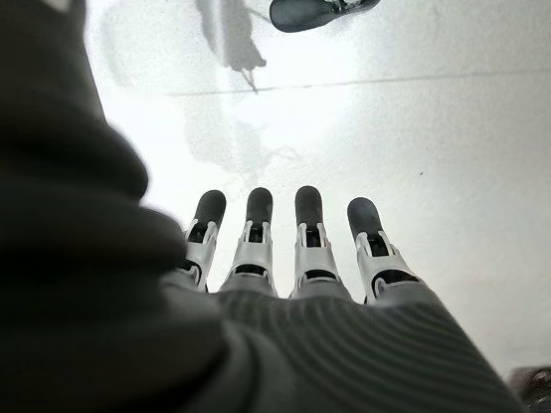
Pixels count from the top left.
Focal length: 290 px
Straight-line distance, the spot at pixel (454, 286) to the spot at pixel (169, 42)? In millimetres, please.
792

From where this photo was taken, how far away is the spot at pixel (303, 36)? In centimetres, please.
49.7

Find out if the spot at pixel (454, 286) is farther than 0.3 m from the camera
Yes.

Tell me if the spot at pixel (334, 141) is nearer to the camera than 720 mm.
Yes.

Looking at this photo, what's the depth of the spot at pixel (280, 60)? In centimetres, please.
51.3

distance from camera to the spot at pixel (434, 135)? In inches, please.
22.4

